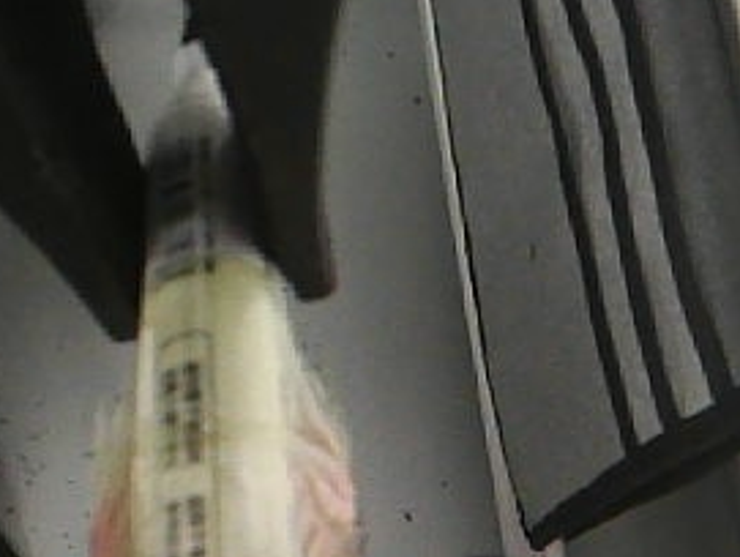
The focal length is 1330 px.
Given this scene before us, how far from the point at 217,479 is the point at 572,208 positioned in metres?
0.419

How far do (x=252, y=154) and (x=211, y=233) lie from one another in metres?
0.015

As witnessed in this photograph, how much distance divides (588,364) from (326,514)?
0.401 meters

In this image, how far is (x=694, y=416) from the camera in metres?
0.439

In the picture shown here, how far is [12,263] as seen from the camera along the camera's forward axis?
1.119 m

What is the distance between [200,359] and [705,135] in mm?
316

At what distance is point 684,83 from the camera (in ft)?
1.402

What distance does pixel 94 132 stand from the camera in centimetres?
14.1

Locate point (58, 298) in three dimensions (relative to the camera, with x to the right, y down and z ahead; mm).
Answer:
(-263, 17, 1113)

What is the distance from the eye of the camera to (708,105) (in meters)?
0.416

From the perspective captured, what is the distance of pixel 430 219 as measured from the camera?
1.178m

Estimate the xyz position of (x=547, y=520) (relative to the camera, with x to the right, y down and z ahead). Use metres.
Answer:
(0.080, 0.109, 0.613)

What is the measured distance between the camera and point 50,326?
1.104 m

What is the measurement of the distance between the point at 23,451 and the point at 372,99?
439mm

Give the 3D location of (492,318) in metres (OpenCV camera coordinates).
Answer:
(0.060, 0.019, 0.661)

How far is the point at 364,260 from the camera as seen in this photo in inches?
45.64

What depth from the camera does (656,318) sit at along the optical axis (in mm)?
457
